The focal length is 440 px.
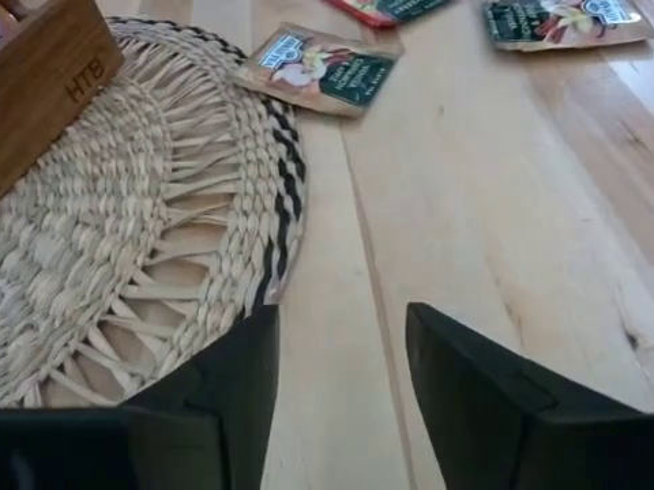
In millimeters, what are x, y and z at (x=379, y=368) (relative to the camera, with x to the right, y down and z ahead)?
(17, 41, 147)

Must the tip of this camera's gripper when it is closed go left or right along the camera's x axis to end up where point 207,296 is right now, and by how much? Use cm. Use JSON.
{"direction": "left", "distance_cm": 4.9}

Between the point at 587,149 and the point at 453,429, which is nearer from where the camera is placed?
the point at 453,429

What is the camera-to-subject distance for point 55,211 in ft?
0.661

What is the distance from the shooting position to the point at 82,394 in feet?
0.481

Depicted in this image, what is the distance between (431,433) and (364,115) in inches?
6.58

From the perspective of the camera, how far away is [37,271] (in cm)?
18.2

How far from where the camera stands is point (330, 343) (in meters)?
0.153

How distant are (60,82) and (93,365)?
0.159 metres

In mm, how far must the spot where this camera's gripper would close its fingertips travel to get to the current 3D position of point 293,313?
55

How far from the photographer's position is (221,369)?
0.070 meters

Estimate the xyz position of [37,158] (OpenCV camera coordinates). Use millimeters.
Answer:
(-153, -46, 224)

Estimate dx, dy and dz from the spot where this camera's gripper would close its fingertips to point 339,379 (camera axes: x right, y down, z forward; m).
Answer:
(0.000, 0.024, 0.036)

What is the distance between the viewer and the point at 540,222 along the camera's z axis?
6.81 inches

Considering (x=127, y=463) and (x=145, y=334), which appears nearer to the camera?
(x=127, y=463)

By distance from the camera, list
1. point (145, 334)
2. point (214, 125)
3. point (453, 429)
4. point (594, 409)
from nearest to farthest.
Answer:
point (594, 409) → point (453, 429) → point (145, 334) → point (214, 125)

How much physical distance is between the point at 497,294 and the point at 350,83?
0.435 ft

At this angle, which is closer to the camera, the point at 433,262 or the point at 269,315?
the point at 269,315

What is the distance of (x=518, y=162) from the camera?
19.2 cm

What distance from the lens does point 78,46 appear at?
9.09 inches

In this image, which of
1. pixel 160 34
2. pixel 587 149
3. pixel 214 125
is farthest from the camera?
pixel 160 34

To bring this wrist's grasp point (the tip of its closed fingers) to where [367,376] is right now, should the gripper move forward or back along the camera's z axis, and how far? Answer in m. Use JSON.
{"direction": "forward", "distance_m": 0.035}

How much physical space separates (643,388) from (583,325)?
23 mm

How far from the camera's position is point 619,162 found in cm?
18.5

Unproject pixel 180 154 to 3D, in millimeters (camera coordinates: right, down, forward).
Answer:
(-73, -45, 215)

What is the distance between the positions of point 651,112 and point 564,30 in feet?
0.214

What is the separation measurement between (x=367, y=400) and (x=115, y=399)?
0.085m
